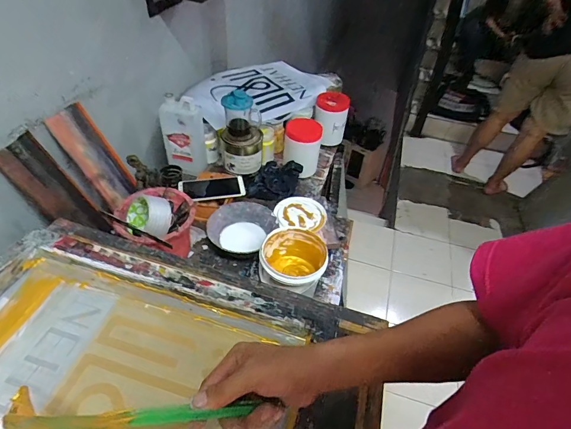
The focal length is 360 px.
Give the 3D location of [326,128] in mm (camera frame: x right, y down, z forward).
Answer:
(128, -265, 1106)

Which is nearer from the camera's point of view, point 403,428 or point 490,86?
point 403,428

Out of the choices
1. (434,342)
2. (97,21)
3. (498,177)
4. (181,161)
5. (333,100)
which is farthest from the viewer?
(498,177)

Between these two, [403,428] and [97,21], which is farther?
[97,21]

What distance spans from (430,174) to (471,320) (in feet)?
6.91

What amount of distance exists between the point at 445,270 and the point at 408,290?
0.21 metres

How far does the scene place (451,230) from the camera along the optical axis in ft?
6.57

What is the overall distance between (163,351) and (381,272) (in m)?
1.48

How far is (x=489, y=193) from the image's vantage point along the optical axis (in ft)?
7.16

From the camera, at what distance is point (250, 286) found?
585mm

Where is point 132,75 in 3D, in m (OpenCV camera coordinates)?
(-0.396, -0.361, 0.927)

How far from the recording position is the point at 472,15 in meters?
2.00

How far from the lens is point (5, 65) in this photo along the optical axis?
63.6 cm

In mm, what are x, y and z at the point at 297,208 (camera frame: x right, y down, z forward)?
(29, -14, 893)

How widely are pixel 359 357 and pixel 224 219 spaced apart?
54.5 centimetres

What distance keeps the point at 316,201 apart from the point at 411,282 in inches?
44.21

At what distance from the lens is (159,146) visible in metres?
1.07

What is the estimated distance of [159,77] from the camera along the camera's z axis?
1044 mm

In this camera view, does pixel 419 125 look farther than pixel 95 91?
Yes

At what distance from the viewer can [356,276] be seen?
5.980ft

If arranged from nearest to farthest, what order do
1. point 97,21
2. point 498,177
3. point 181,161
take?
point 97,21, point 181,161, point 498,177

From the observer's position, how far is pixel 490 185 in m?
2.17

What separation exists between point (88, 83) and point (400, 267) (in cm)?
155.3
